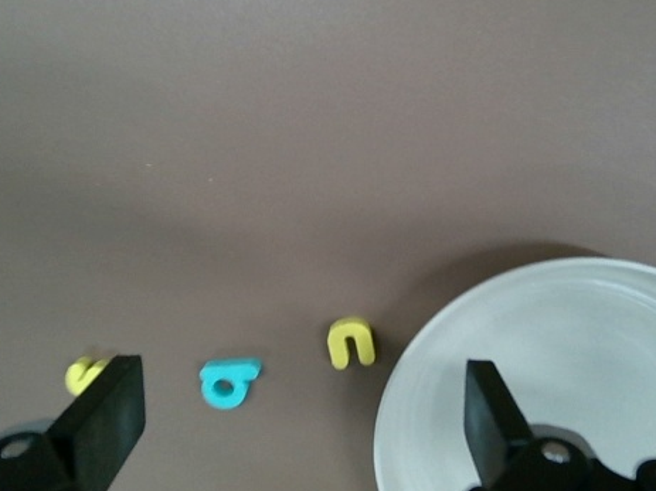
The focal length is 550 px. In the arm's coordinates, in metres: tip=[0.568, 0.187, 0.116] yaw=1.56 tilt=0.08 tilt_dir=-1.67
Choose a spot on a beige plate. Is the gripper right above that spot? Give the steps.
Beige plate: pixel (597, 398)
Going straight down, the gripper lands at: (342, 261)
Gap right in the picture ≈ 0.132 m
Gap up in the picture ≈ -0.071 m
Picture right, in the arm's axes = (cos(yaw), sin(yaw)) = (cos(1.56), sin(1.56)) = (0.011, 1.000)
Picture up, in the arm's axes = (-sin(yaw), cos(yaw)) = (-1.000, 0.011)
Move = gap right × picture right + gap up × picture up = 0.132 × (0.011, 1.000) + (-0.071) × (-1.000, 0.011) = (0.072, 0.131) m
New position = tip + move = (0.568, 0.187) + (0.072, 0.131) = (0.640, 0.318) m
Distance to move = √(0.072² + 0.131²) = 0.149 m
Lined up (within 0.02 m)? 0.149 ≥ 0.02, so no
